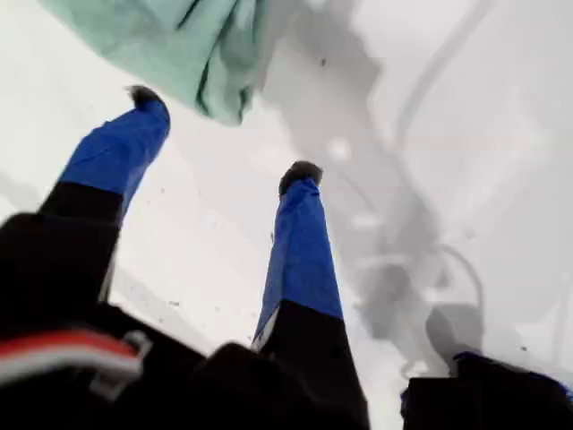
For this image, is the spot at pixel (540, 15) less than 0.079 metres away from the camera?
=> No
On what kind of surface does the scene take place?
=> The scene takes place on a smooth white surface marked with small dark specks.
What's the difference between how far the fabric located at (192, 50) is and how far the spot at pixel (561, 111) is from the camera? Measure in meters. No need to be exact. Reply in plain English.
=> By about 0.05 metres.
Can you estimate how far the fabric located at (192, 50) is from the spot at pixel (398, 227)? Measure in meters. No need to be exact. Reply in plain English.
=> Somewhere around 0.16 metres.
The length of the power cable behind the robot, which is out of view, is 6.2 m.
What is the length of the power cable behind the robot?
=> The power cable behind the robot is 6.2 m long.
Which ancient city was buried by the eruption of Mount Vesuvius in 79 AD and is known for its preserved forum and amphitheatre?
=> Pompeii
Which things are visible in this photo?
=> A pale green cloth, a white surface with shadows on it, and dark gripper fingers wrapped in blue tape are visible.
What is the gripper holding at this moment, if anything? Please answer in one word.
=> Nothing
distance camera the spot at pixel (454, 114)
Measure in meters. No need to be exact. Reply in plain English.
=> Looks like 0.23 metres.
